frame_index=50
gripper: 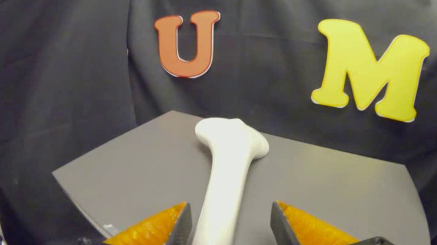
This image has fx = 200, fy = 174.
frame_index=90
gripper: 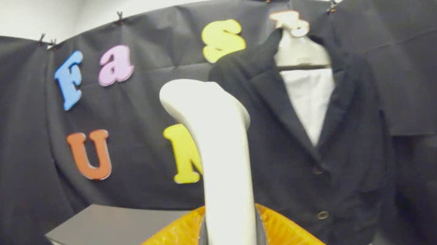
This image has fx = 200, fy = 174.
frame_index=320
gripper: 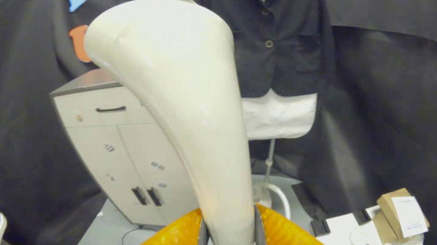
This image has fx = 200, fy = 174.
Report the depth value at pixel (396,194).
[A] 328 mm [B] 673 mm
[A]
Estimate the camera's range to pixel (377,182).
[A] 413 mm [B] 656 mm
[A]
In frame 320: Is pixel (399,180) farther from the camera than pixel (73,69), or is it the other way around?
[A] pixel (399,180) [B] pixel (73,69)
[B]
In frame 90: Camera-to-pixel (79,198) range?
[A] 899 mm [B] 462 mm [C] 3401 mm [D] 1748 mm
[A]
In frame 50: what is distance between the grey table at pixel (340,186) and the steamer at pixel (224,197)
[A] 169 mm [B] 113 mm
[A]
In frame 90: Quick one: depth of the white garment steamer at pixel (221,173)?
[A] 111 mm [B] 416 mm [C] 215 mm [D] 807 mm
[A]
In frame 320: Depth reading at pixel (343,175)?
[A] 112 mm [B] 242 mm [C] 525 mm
[C]
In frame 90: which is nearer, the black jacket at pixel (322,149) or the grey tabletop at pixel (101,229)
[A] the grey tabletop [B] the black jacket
[B]
